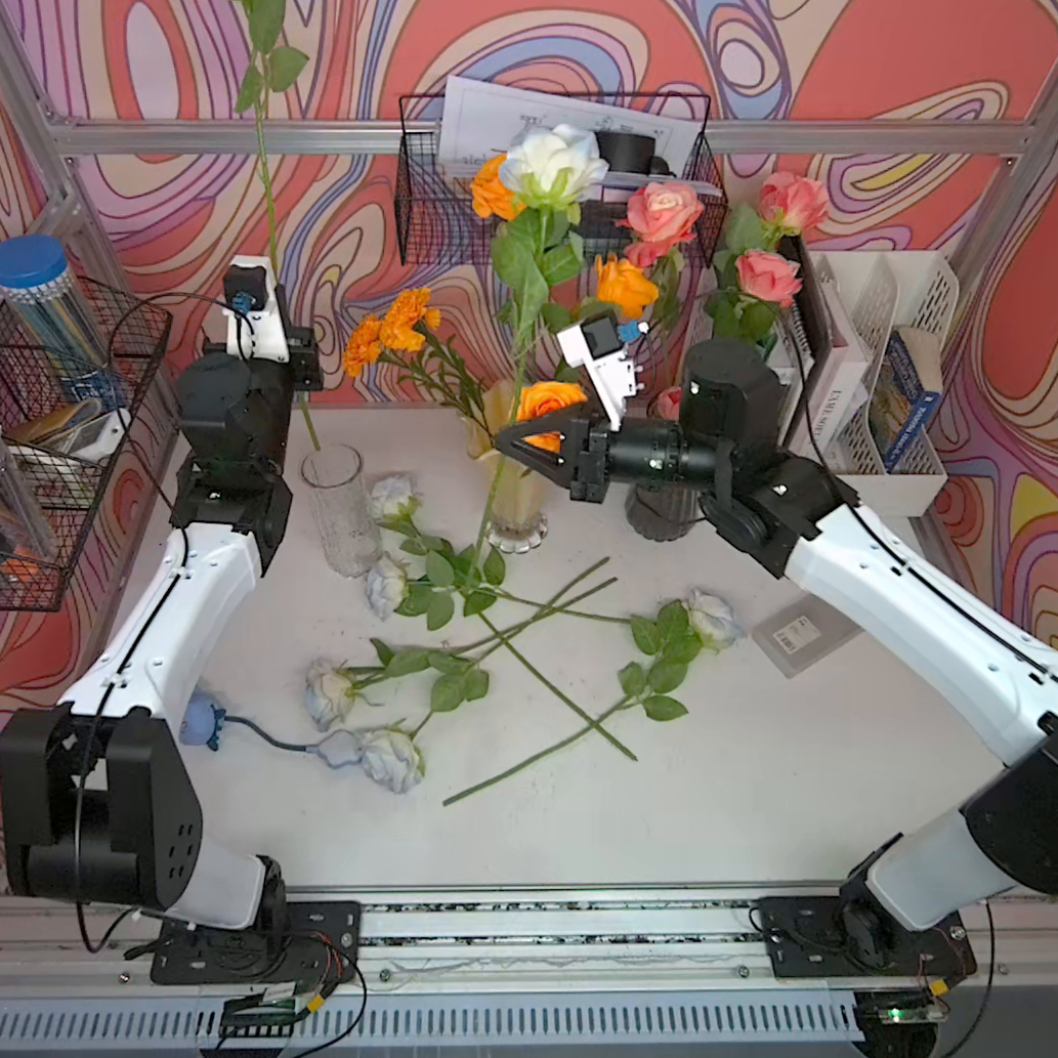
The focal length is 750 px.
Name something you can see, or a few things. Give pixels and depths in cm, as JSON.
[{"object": "blue lid pencil jar", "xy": [36, 278], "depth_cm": 71.2}, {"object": "blue paperback book", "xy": [901, 408], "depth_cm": 102.5}]
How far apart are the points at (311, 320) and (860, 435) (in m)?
0.84
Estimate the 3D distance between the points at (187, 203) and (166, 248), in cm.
8.3
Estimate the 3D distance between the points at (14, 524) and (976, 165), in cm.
117.9
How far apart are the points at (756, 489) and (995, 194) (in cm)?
72.0
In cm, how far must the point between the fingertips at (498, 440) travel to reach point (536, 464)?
4.2
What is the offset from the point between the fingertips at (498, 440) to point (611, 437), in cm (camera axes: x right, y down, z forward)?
9.3, 0.0, -5.0
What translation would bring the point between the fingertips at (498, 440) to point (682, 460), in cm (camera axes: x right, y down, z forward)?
14.7, 1.9, -6.3
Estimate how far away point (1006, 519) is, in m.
0.99
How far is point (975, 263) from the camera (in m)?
1.03
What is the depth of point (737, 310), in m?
0.87
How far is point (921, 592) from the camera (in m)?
0.49
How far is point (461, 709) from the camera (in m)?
0.89
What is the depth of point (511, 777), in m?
0.86
